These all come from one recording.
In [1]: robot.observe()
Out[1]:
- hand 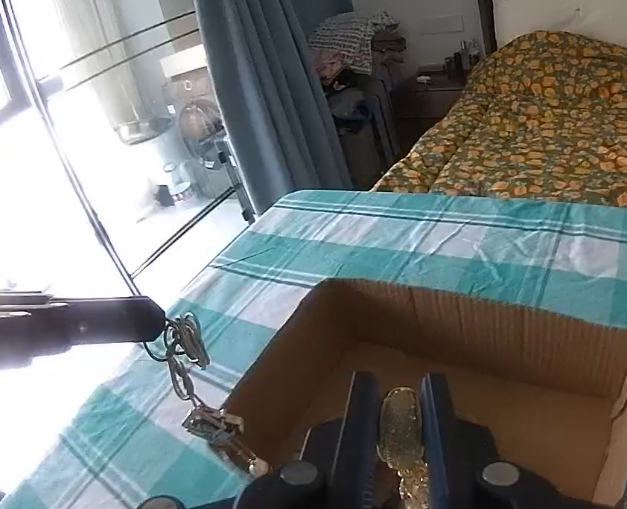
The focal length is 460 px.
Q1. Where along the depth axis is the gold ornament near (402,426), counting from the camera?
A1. It's about 0.11 metres away.

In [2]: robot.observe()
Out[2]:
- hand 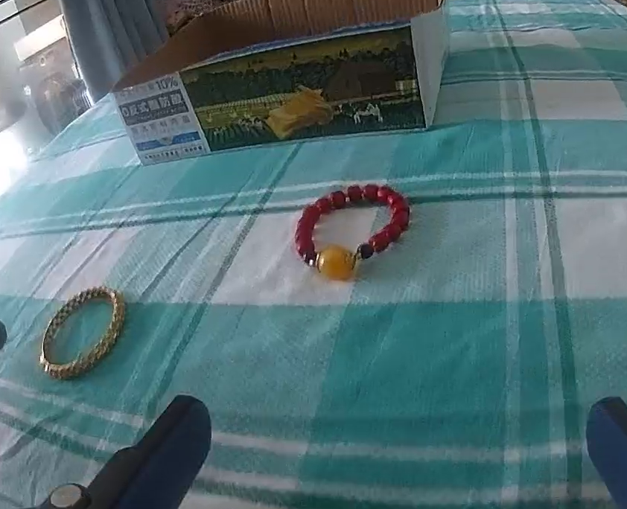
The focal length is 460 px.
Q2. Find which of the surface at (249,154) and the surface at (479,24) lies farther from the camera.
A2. The surface at (479,24) is deeper.

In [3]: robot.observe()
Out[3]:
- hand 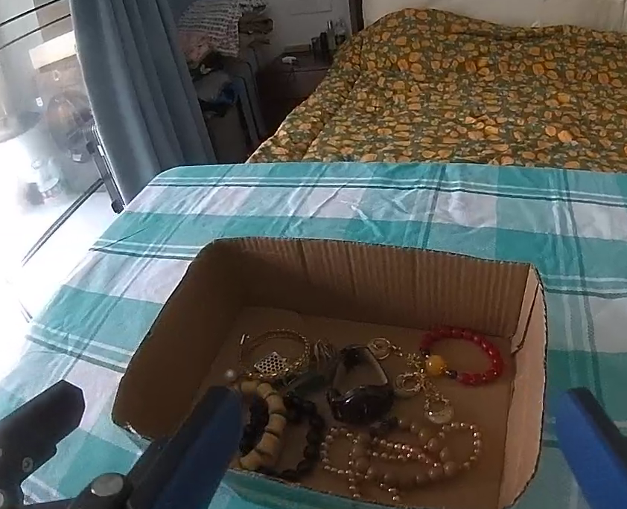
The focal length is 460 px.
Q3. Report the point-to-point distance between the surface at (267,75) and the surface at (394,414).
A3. It's about 2.29 metres.

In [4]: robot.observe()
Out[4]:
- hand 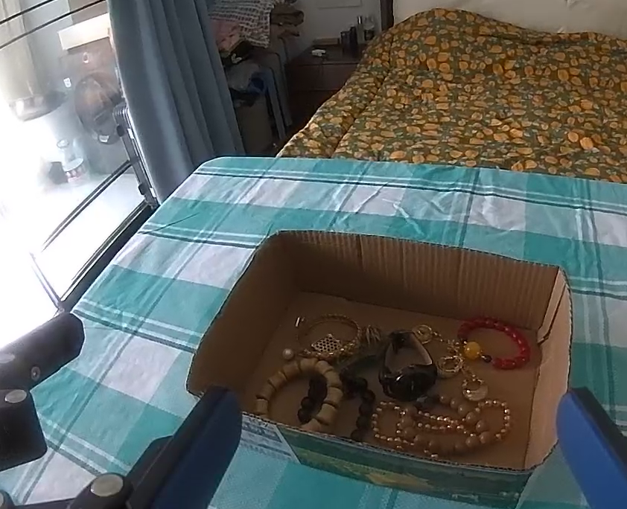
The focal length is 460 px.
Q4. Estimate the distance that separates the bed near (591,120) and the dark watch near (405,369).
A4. That's roughly 1.43 metres.

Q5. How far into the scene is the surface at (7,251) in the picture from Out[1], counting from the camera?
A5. It's about 2.55 metres away.

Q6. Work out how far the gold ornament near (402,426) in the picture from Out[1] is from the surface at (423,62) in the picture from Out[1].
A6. approx 2.61 metres

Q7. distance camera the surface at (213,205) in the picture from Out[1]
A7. Looks like 2.16 metres.

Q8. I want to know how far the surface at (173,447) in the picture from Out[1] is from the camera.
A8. Approximately 0.44 metres.

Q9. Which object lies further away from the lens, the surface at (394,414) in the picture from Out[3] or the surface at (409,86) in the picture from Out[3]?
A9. The surface at (409,86) in the picture from Out[3], it's more distant.

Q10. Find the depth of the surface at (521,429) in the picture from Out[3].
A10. 0.28 metres.

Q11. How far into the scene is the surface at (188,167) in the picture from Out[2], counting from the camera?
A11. About 0.38 metres.

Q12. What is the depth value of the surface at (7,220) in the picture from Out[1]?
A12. About 2.53 metres from the camera.

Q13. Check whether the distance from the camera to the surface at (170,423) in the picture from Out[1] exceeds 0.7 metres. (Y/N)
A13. N

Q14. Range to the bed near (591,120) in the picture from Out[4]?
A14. About 1.34 metres.

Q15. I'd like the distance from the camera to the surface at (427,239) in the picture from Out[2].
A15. The depth is 0.23 metres.

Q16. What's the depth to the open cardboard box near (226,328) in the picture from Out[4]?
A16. Around 0.42 metres.

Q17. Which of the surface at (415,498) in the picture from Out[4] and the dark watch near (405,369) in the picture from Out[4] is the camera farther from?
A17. The more distant is the dark watch near (405,369) in the picture from Out[4].

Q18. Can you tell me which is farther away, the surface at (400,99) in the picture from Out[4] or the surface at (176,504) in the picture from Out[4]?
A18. The more distant is the surface at (400,99) in the picture from Out[4].

